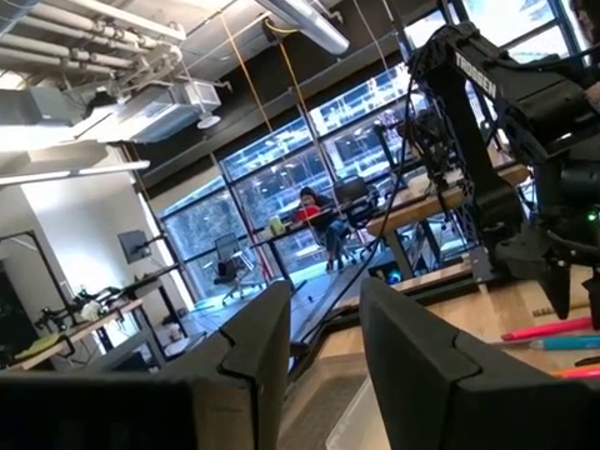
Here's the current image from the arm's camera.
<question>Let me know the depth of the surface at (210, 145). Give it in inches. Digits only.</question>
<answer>208.1</answer>
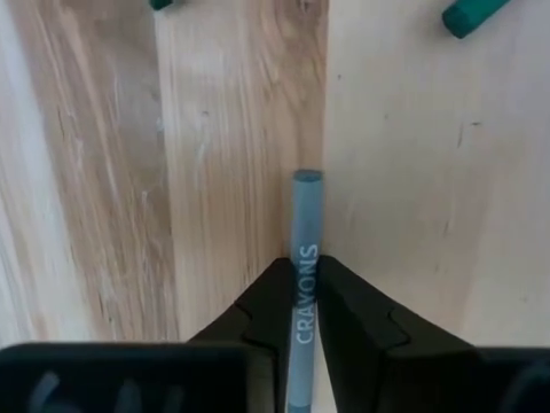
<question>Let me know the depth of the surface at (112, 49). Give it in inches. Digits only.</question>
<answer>3.7</answer>
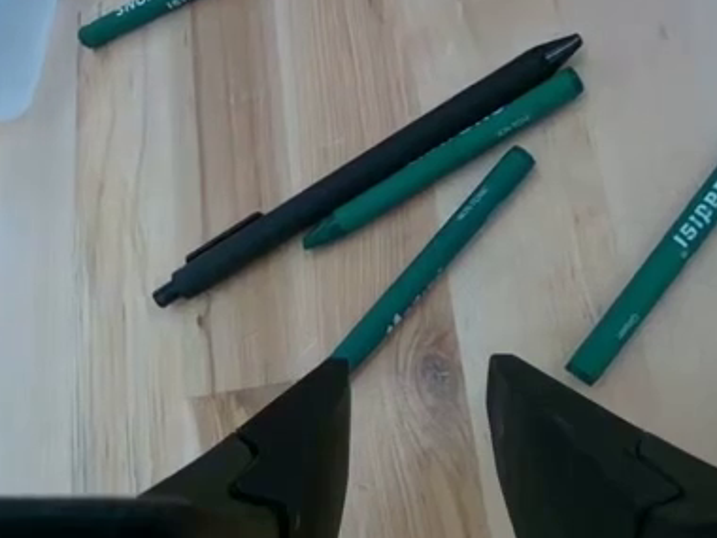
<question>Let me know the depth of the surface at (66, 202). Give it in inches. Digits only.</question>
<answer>8.9</answer>
